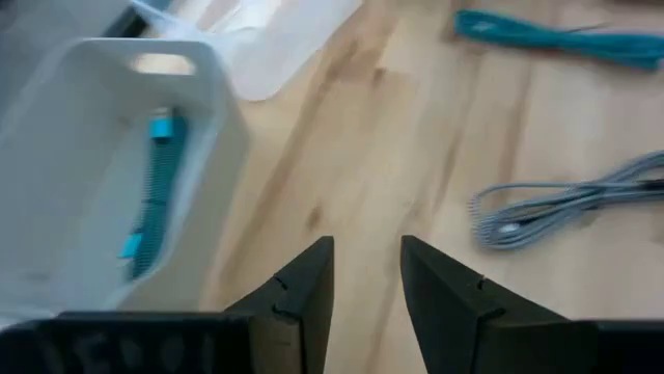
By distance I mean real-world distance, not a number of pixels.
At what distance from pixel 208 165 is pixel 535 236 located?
0.222 m

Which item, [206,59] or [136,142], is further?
[136,142]

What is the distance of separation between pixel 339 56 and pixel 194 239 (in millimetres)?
212

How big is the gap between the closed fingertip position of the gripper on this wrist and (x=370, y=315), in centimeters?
12.7

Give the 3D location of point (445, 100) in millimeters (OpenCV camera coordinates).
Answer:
(93, -76, 283)

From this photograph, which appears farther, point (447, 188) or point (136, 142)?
point (136, 142)

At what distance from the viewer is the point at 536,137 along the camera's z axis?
25.6 cm

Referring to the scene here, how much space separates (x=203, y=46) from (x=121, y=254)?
166 mm

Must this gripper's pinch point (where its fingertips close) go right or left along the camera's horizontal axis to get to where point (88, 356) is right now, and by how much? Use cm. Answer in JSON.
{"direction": "left", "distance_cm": 3.7}

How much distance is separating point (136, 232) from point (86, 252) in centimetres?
5.1

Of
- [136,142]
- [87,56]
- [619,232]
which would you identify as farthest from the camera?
[136,142]

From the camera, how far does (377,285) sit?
0.745 ft

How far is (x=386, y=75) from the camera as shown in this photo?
0.303 metres

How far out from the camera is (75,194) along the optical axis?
0.873 ft

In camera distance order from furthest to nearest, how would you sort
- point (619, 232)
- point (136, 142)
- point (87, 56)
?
point (136, 142) → point (87, 56) → point (619, 232)

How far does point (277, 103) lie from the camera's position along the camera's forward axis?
307mm

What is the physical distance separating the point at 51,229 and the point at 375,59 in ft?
0.989

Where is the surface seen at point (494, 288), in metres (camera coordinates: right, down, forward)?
(0.033, 0.020, 0.069)

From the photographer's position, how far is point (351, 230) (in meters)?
0.246

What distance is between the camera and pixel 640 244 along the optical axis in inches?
8.41

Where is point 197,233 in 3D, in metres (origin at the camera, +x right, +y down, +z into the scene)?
(-0.092, 0.029, 0.225)

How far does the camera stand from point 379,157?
0.268m

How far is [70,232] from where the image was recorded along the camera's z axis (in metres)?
0.266

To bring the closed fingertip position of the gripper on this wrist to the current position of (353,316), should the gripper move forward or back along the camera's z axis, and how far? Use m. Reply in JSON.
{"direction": "forward", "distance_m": 0.111}

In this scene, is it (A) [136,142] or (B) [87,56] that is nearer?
(B) [87,56]

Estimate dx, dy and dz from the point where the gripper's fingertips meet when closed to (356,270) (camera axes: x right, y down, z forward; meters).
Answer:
(0.005, 0.037, 0.124)

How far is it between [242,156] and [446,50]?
20.7 cm
